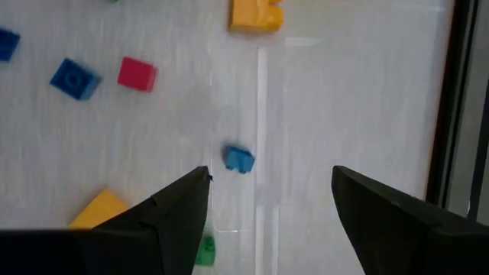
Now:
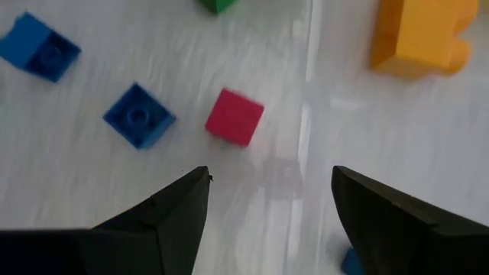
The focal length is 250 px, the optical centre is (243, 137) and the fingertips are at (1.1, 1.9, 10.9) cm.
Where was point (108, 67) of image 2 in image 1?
[44, 46]
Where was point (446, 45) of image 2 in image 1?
[262, 13]
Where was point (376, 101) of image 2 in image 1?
[235, 51]
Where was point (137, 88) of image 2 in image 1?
[68, 61]
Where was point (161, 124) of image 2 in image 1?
[91, 82]
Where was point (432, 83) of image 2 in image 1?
[270, 35]
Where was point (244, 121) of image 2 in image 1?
[141, 76]
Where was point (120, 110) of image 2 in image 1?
[60, 77]
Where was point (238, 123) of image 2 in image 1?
[140, 79]
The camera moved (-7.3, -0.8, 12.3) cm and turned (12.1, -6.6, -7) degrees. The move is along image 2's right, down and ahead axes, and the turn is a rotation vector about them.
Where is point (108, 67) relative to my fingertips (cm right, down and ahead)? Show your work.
In image 1: (44, 46)
Lens distortion: small
Without the rotation = (44, 46) rotated by (-12.1, 6.6, 7) degrees = (104, 88)
Shift in y = 88 - 67 = 21 px
Pixels from centre = 88 - 137 = -49 px
Depth = (focal length · move down - pixels from centre · move ahead) / shift = (250 · (-0.8) - (-49) · 12.3) / 21 = (-200 - (-602.7)) / 21 = 402.7 / 21 = 19.2 cm
Right of the camera = (x - centre x) · depth / focal length = (108 - 243) · 19.2 / 250 = -10.4 cm
Down from the camera = (y - centre y) · depth / focal length = (67 - 137) · 19.2 / 250 = -5.4 cm
From the fingertips = (right, down, depth) - fingertips = (-10.4, -5.4, 19.2) - (1.1, 1.9, 10.9) = (-11.5, -7.3, 8.3) cm
If I closed now, would that point be between the fingertips? no
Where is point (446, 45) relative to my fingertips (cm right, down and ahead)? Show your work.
In image 1: (262, 13)
Lens distortion: small
Without the rotation = (262, 13) rotated by (-12.1, 6.6, 7) degrees = (300, 76)
Shift in x = 300 - 446 = -146 px
Pixels from centre = 300 - 243 = 57 px
Depth = (focal length · move right - pixels from centre · move ahead) / shift = (250 · (-7.3) - 57 · 12.3) / (-146) = (-1825 - 701.1) / (-146) = -2526.1 / (-146) = 17.3 cm
Right of the camera ≈ 14.2 cm
Down from the camera ≈ -6.5 cm
From the fingertips = (right, down, depth) - fingertips = (14.2, -6.5, 17.3) - (1.1, 1.9, 10.9) = (13.1, -8.4, 6.4) cm
If I closed now, would that point be between the fingertips? no
